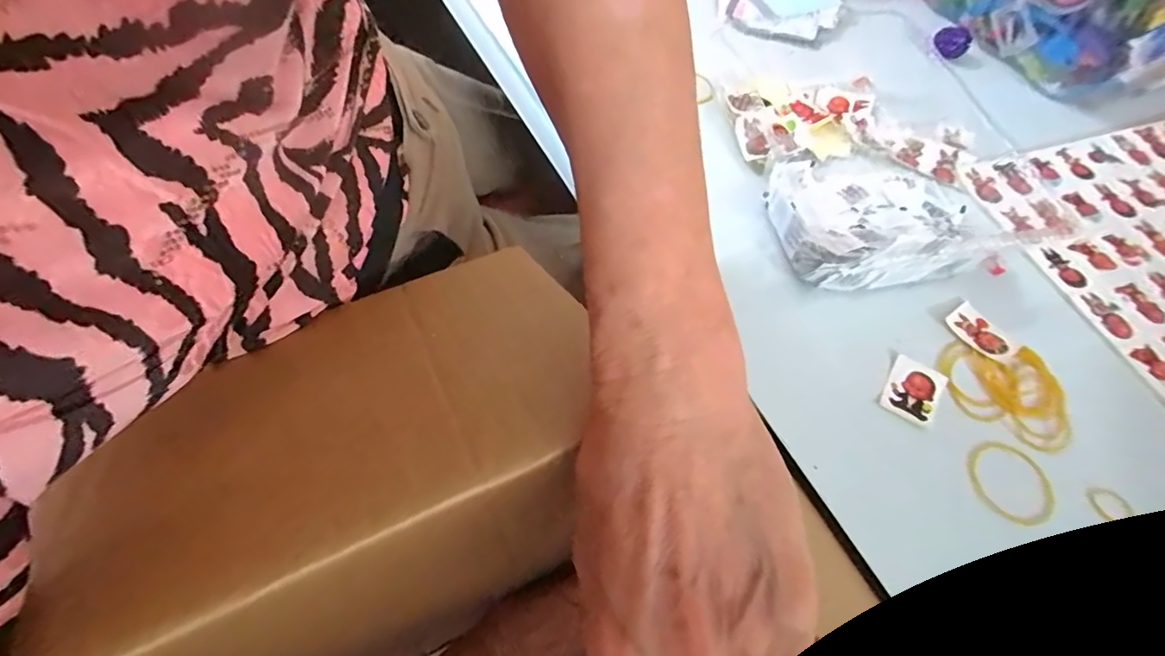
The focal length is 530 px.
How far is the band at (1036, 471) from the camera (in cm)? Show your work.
Opposite edges: (972, 448), (1049, 519)
Real span ≈ 5.7 cm
Span in the image = √((1049 − 972)² + (519 − 448)²) = 105 px
Distance from the camera = focal length × real span ÷ span in the image = 530 × 5.7 ÷ 105 = 28.8 cm
